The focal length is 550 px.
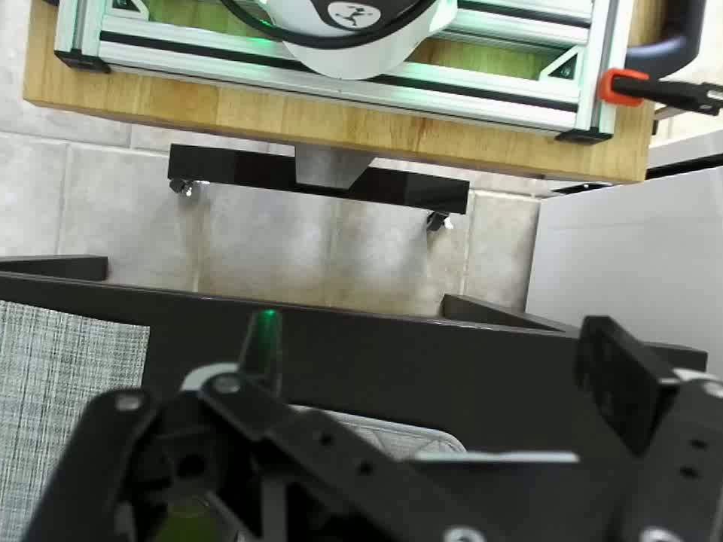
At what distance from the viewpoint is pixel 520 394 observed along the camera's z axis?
0.54 m

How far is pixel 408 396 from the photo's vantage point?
0.53 meters

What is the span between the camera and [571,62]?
0.52m

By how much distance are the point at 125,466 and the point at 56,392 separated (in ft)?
1.60

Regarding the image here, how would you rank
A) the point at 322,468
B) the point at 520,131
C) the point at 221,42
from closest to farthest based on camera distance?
the point at 322,468 → the point at 221,42 → the point at 520,131

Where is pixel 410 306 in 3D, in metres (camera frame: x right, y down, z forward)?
(0.118, 0.087, 1.351)

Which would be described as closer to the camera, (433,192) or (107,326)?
(107,326)

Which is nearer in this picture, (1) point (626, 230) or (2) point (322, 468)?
(2) point (322, 468)

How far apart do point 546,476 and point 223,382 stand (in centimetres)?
6.3

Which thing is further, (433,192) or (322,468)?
(433,192)

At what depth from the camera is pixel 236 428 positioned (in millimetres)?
101

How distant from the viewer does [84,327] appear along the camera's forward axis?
0.50 meters

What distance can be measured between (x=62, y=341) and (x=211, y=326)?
139 mm

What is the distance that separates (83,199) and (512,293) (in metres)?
1.05

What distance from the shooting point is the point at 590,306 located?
1061 mm

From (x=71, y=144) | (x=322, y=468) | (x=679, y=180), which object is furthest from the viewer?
(x=71, y=144)

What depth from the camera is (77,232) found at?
125.3 centimetres

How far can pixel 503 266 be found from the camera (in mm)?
1370

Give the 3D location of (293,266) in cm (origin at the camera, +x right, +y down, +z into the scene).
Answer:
(-16.4, -1.2, 131.3)

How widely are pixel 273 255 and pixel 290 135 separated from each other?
81.3cm

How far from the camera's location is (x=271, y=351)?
13.3cm

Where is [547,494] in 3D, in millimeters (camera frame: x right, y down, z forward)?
(29, 36, 90)

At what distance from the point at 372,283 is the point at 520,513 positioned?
4.105 feet
